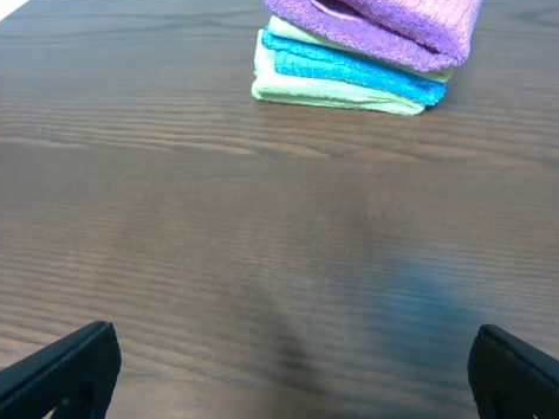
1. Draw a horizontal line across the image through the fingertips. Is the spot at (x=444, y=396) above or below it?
Below.
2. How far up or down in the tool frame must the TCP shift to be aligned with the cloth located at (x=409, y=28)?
6.6 cm up.
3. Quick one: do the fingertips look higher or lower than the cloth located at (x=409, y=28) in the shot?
Lower.
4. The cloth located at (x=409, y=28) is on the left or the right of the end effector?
Right.
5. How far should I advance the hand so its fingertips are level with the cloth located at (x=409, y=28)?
23.4 cm.
